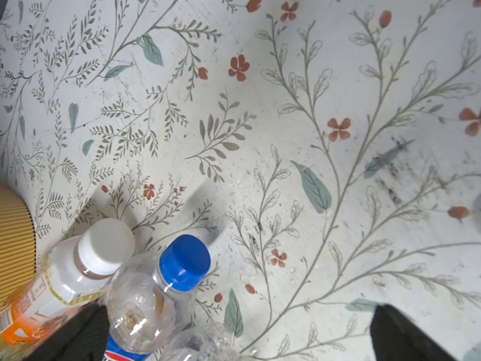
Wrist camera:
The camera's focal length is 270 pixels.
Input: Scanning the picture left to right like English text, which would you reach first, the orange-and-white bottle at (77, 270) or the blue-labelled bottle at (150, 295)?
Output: the orange-and-white bottle
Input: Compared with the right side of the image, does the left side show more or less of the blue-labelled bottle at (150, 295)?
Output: more
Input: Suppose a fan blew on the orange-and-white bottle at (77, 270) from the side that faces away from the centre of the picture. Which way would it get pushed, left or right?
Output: right
